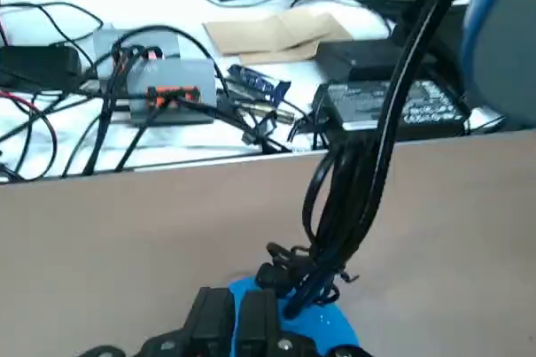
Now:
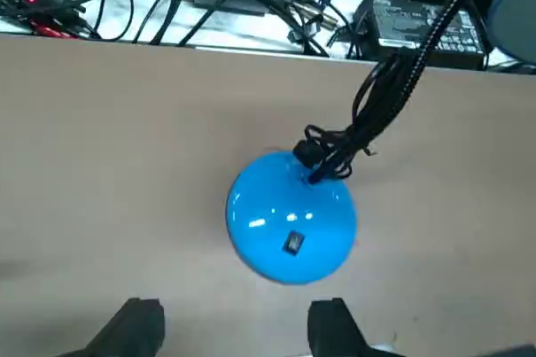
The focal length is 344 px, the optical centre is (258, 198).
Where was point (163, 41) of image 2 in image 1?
[97, 169]
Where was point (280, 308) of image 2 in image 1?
out of view
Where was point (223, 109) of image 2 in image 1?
[169, 236]
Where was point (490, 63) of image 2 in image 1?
[472, 126]
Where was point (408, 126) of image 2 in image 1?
[401, 212]
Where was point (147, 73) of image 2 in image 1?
[73, 210]
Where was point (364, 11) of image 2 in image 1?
[320, 99]
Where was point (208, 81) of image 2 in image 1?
[149, 205]
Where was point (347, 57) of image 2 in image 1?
[313, 148]
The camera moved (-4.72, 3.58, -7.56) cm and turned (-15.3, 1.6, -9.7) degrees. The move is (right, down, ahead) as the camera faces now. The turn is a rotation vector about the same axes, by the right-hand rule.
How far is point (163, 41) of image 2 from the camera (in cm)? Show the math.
In image 1: (97, 169)
Lens distortion: small
Without the rotation = (97, 169) rotated by (15.3, -1.6, 9.7) degrees = (89, 40)
Shift in x = 89 − 163 = -74 px
Pixels from centre = 89 − 258 = -169 px
Depth = (focal length × move right − pixels from centre × move ahead) / shift = (344 × (-4.72) − (-169) × (-7.56)) / (-74) = (-1623.68 − 1277.64) / (-74) = -2901.32 / (-74) = 39.2 cm
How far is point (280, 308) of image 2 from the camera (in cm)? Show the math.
In image 1: out of view, so can't triangulate
Estimated depth ≈ 33.0 cm
